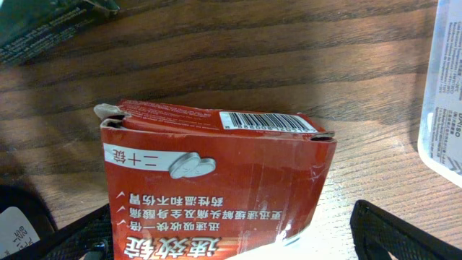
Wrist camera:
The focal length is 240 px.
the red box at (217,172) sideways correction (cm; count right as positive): -0.3
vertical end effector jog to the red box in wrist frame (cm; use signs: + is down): -3.3
